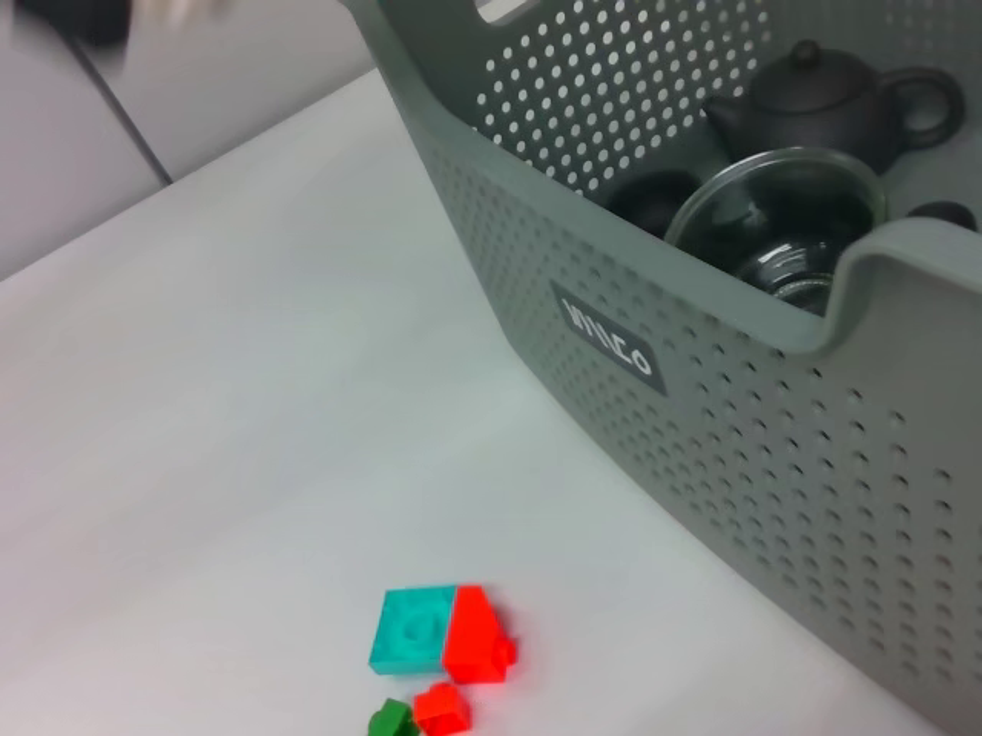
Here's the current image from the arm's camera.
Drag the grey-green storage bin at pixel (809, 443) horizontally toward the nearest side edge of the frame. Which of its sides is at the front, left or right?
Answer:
right
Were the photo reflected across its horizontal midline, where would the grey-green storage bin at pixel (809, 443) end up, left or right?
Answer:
right
